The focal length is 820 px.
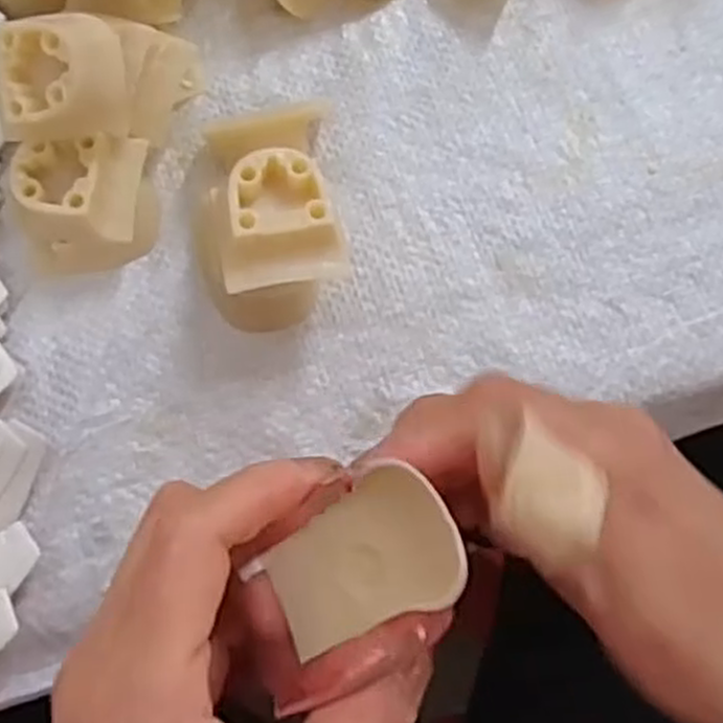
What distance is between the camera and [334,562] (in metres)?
0.199

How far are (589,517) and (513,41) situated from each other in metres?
0.200

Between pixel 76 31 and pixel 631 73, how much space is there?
0.202m

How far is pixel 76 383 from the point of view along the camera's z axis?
275 millimetres

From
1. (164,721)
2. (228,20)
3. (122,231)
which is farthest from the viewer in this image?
(228,20)

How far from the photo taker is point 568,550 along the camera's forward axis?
0.176 m

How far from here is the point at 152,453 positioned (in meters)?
0.273

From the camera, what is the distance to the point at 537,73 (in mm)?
303

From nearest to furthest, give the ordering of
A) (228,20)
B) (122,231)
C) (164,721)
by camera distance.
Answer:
(164,721)
(122,231)
(228,20)

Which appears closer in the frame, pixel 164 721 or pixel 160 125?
pixel 164 721

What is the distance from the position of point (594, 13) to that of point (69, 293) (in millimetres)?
224

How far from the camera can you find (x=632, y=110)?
30.1 cm

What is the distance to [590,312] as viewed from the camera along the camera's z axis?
289 millimetres

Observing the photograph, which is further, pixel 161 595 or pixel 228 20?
pixel 228 20

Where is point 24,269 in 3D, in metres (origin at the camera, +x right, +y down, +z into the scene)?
(-0.120, -0.033, 0.281)

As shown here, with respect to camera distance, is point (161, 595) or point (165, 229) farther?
point (165, 229)

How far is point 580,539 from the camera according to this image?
17.5cm

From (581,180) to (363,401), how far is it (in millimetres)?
112

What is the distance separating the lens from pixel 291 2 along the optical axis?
0.943 feet

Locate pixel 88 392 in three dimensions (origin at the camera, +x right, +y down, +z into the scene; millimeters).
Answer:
(-92, 10, 274)

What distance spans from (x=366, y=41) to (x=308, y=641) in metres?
0.211

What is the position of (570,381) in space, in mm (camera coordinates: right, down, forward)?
(68, 5, 284)

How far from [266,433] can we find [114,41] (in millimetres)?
134
